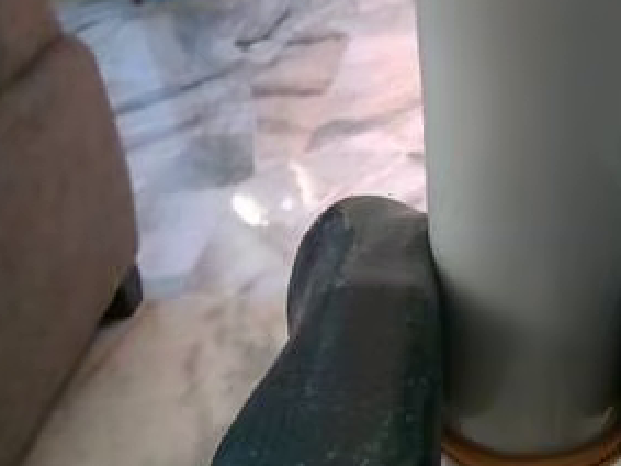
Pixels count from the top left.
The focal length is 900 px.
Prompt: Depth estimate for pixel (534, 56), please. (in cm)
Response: 6.4

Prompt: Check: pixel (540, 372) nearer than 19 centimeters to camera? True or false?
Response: True.

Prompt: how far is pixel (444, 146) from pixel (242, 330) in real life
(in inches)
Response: 49.2

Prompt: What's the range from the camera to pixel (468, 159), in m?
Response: 0.073

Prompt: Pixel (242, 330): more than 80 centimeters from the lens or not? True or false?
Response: True.

